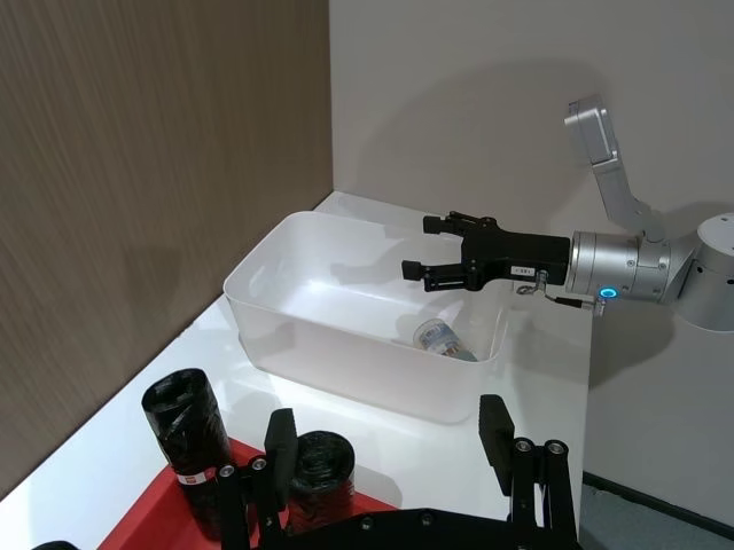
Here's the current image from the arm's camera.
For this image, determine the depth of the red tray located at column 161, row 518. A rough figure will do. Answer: 36 cm
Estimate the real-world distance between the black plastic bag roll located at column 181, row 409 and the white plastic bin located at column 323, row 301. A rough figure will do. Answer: 34 cm
